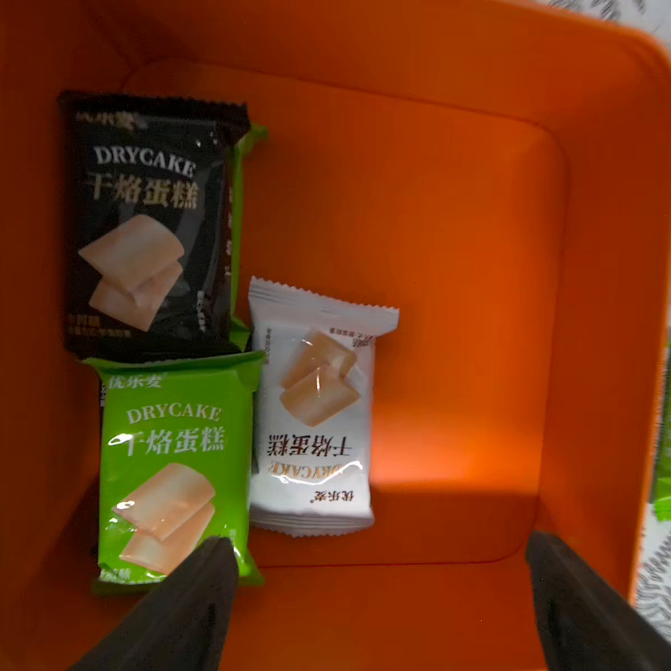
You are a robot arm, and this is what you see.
Q: In a Cartesian frame with y pointing up over the image, would subtracting the y of the black cookie near (154, 226) from the y of the white cookie near (316, 407) give a negative or positive number?
A: negative
Q: Which direction in the picture, left or right, would the black cookie near (154, 226) travel if it were pushed directly away from the gripper?
A: left
Q: To switch this shot from landscape to portrait, suppose you rotate it a quarter turn to the right, clockwise. Would the green cookie near (175, 464) then sit below or above the white cookie near (316, 407)?
A: above
Q: To move the box near (614, 290) toward the middle of the image, do I slide it right or left?
A: left
